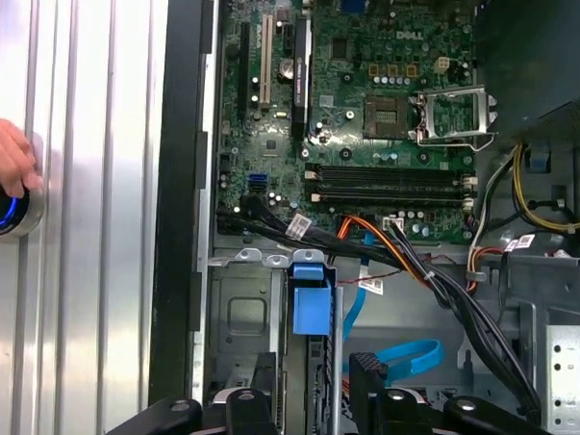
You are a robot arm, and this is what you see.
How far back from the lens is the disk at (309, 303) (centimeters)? 21.5 centimeters.
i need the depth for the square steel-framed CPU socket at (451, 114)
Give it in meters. 0.369 meters.
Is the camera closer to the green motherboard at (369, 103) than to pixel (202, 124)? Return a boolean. False
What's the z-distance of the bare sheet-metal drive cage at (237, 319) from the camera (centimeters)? 36.6 centimeters.
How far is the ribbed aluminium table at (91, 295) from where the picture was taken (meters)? 0.369 meters.
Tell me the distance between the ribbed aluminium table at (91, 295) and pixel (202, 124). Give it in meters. 0.250 meters.
